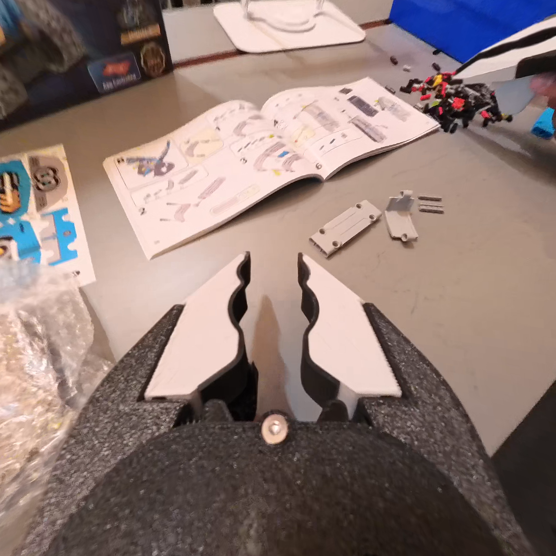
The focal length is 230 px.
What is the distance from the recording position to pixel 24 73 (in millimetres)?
220

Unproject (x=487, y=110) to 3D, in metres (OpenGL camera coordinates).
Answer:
(0.278, 0.222, -0.310)

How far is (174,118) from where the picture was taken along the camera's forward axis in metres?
0.267

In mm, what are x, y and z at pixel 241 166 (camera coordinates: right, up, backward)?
(-34, 104, -218)

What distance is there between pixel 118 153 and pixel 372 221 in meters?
0.260

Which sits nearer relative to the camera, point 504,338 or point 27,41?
point 504,338

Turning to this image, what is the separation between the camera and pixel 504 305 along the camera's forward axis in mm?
189

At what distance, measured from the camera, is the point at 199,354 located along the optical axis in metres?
0.073

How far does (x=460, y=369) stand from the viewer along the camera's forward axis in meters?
0.165

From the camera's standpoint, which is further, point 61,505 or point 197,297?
point 197,297

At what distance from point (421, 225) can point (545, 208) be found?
0.144 meters

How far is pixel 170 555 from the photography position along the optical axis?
36mm

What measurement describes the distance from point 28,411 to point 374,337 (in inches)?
5.84

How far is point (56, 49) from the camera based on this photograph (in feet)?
0.732

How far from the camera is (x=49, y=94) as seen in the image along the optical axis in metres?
0.241

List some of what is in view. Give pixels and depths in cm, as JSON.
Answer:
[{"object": "crumpled plastic bag", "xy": [36, 346], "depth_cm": 11.5}, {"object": "flat grey panel", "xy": [346, 228], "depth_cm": 20.6}, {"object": "open instruction booklet", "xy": [240, 162], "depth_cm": 22.0}, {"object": "sticker sheet", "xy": [39, 207], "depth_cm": 20.2}, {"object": "grey table", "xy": [451, 301], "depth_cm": 18.8}, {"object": "dark box", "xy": [120, 45], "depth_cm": 25.2}]

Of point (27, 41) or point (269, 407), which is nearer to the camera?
point (269, 407)

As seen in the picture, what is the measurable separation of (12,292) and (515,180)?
449 mm
